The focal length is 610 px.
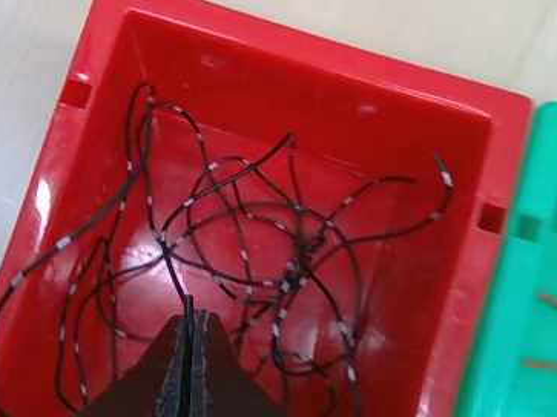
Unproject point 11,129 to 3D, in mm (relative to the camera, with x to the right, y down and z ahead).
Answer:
(-103, -31, 226)

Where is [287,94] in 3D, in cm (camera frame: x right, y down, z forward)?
(0.2, -3.3, 17.9)

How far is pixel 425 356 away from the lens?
0.511 feet

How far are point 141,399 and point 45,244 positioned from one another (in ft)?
0.24

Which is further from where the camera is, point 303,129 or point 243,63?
point 303,129

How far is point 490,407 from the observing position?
0.15m

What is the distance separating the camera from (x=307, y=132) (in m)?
0.20

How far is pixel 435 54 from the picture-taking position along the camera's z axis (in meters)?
0.25

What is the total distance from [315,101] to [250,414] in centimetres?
11.4

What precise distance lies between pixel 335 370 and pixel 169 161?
9.8 centimetres

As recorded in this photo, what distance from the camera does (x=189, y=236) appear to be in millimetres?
223

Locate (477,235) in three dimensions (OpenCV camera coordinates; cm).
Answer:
(5.0, 0.7, 15.8)

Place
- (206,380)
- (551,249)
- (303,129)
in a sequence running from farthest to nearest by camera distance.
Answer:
(551,249)
(303,129)
(206,380)

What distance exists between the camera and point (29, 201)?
14.6 centimetres

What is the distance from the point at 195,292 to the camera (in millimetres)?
220

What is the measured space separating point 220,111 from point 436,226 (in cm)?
8.0

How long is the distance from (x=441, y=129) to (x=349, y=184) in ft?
0.21

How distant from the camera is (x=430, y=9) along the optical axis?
0.26 metres

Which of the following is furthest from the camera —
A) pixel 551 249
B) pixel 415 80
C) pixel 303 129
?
pixel 551 249

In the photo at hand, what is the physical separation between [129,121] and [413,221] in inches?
3.84

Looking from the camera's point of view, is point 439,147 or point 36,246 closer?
point 36,246

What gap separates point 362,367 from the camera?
21.1cm
